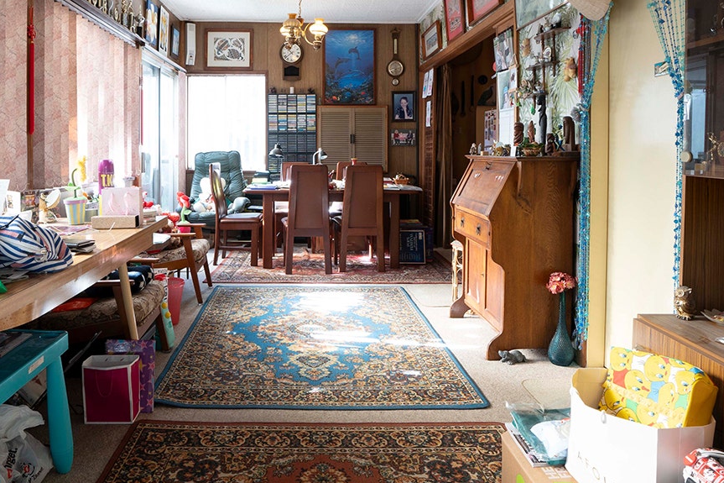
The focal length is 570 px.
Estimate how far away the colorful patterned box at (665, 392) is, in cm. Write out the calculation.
Opposite edges: (606, 378), (714, 405)
Real size: about 32.1 cm
Apparent size = sqrt((714 - 606)^2 + (405 - 378)^2) = 111 px
Distance = focal length * real size / apparent size = 570 * 32.1 / 111 = 164.8 cm
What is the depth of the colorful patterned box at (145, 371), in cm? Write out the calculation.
Opposite edges: (142, 338), (142, 412)
Real size: about 33.1 cm
Apparent size = 412 - 338 = 74 px
Distance = focal length * real size / apparent size = 570 * 33.1 / 74 = 255.0 cm
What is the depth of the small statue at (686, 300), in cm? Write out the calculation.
Opposite edges: (679, 285), (688, 320)
Real size: about 11.6 cm
Apparent size = sqrt((688 - 679)^2 + (320 - 285)^2) = 36 px
Distance = focal length * real size / apparent size = 570 * 11.6 / 36 = 183.7 cm
